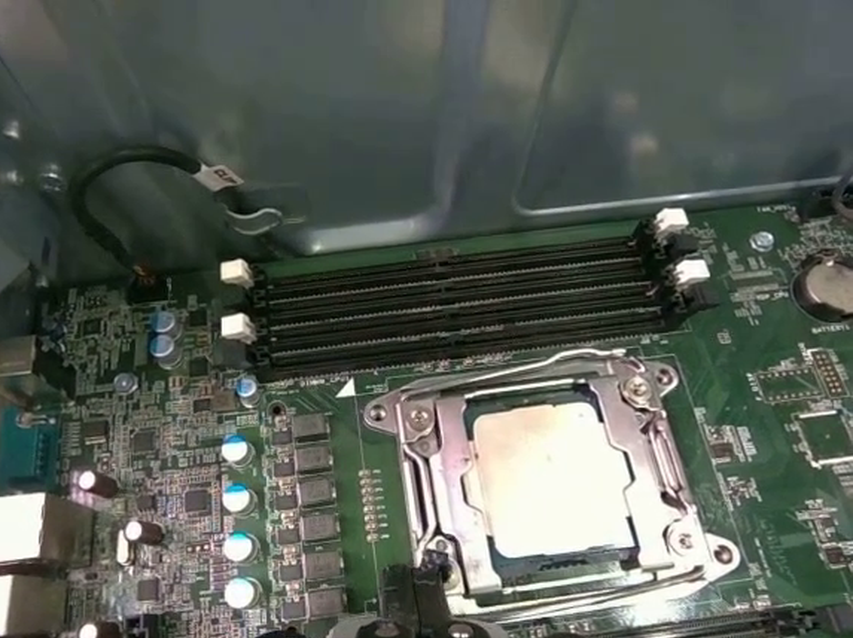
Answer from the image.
Quick check: width of the cpu at column 554, row 472 in millimetres? Tell me briefly. Answer: 49 mm
